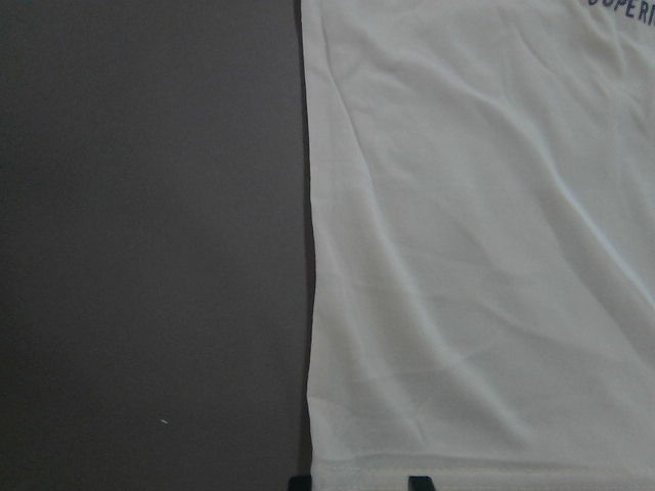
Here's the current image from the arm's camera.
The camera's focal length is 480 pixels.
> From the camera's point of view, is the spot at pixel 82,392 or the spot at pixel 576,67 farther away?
The spot at pixel 576,67.
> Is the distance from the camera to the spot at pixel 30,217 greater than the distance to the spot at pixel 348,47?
Nope.
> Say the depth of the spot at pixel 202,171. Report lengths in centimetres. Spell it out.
Twenty centimetres.
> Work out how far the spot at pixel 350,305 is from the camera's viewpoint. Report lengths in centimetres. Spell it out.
Nineteen centimetres.
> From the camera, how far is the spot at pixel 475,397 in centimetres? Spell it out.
Twenty centimetres.
